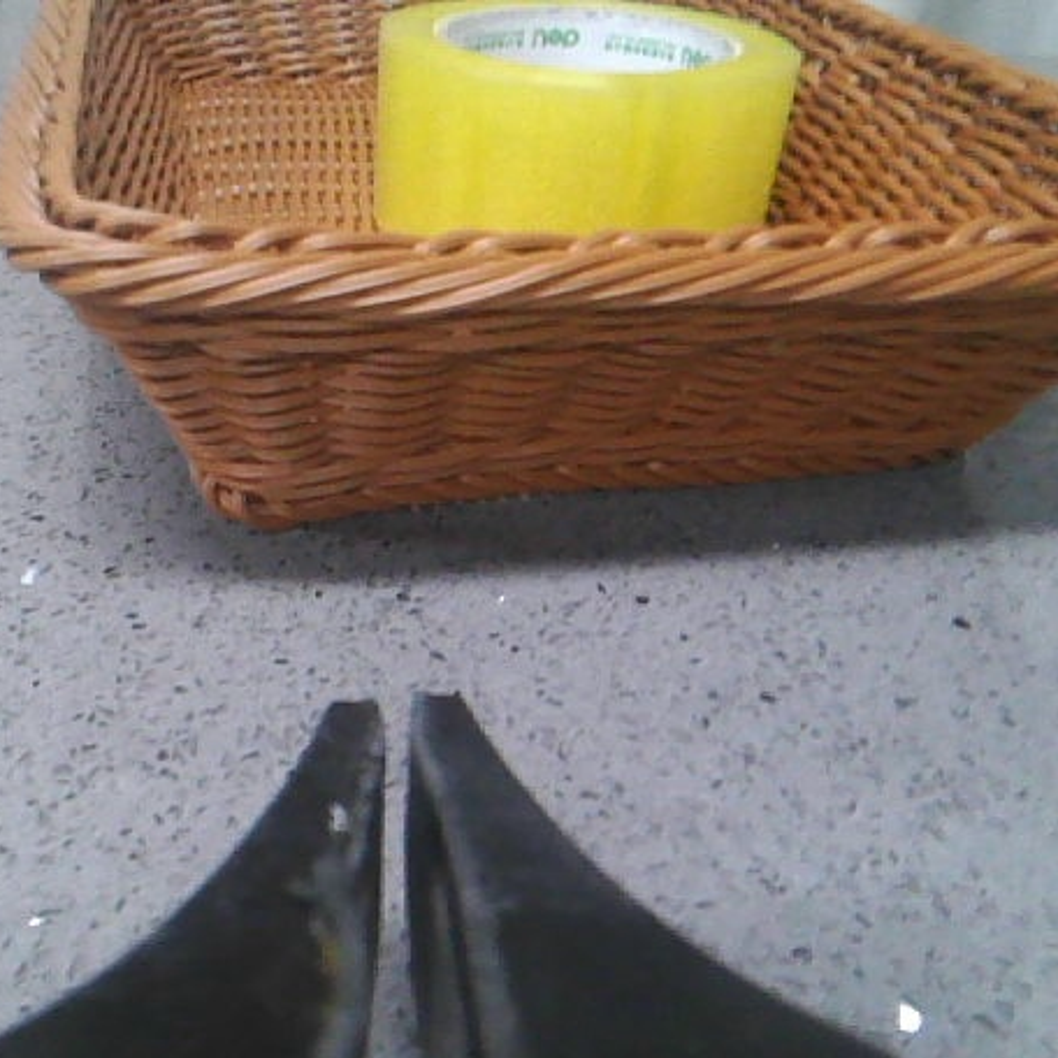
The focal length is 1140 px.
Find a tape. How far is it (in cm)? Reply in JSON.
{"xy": [527, 117], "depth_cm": 27.4}
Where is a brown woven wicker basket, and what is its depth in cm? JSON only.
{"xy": [332, 365], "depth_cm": 19.2}
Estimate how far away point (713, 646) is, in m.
0.210
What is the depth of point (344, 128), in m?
0.405
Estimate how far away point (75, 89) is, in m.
0.237
